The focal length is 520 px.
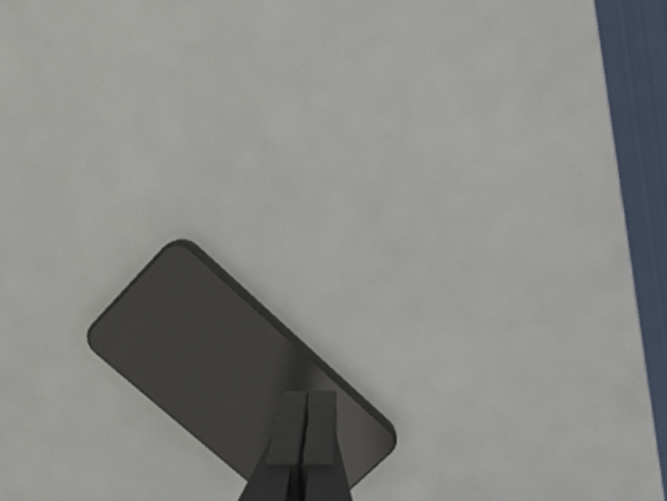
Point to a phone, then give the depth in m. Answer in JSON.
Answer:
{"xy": [225, 362], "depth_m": 0.232}

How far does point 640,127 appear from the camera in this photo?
0.765 meters

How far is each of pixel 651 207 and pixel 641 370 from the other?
0.660 metres

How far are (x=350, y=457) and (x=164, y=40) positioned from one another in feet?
0.657

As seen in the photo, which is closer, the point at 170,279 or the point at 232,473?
the point at 170,279

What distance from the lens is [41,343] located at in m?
0.241

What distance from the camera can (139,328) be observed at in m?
0.230

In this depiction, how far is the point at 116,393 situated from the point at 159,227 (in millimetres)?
83

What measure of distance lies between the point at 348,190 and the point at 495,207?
6.5 cm

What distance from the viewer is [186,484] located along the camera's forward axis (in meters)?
0.253

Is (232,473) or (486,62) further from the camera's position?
(232,473)

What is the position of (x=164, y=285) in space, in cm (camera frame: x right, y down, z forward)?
(-7.3, 1.5, 22.6)

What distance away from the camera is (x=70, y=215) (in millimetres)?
229

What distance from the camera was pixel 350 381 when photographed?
0.793ft

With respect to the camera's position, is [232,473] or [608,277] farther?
[232,473]

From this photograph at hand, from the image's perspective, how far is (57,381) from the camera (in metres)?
0.244

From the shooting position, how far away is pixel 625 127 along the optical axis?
0.805 m

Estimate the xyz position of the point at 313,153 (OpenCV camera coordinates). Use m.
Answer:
(-0.008, -0.041, 0.222)
